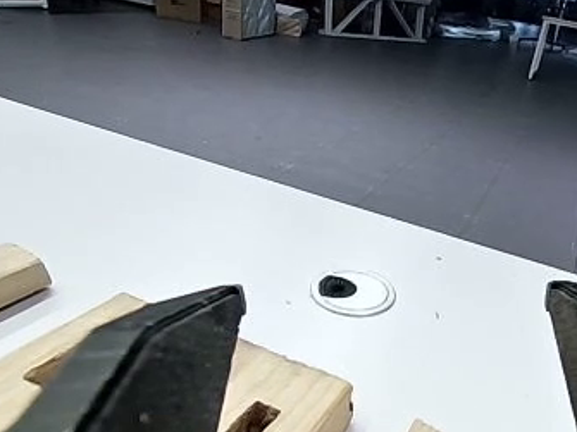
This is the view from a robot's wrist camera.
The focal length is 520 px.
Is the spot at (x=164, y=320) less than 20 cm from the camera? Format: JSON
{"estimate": true}
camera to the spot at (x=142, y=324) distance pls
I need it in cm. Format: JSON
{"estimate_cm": 8}
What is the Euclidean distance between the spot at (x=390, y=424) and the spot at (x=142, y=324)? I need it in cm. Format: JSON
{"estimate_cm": 21}
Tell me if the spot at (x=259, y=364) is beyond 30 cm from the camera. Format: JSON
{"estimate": false}
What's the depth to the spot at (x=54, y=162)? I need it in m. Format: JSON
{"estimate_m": 0.54}
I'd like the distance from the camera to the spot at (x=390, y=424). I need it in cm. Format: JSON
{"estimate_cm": 25}
